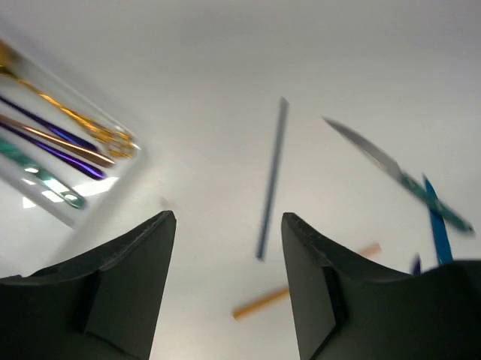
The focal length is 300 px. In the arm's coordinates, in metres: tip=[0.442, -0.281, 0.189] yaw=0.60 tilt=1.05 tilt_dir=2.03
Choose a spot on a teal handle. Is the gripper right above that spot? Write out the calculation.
Teal handle: pixel (441, 209)
Spot straight below the gripper: (197, 223)
Error right in the picture ≈ 0.303 m
Error up in the picture ≈ 0.017 m
Picture right, in the arm's axes = (cos(yaw), sin(yaw)) = (cos(0.60), sin(0.60)) = (0.825, 0.565)
Picture up, in the arm's axes = (-sin(yaw), cos(yaw)) = (-0.565, 0.825)
Move = error right × picture right + error up × picture up = 0.303 × (0.825, 0.565) + 0.017 × (-0.565, 0.825) = (0.240, 0.185) m
New position = tip + move = (0.442, -0.281) + (0.240, 0.185) = (0.682, -0.096) m
Length of the move = √(0.240² + 0.185²) = 0.303 m
Lined up (within 0.02 m)? 0.303 ≥ 0.02, so no
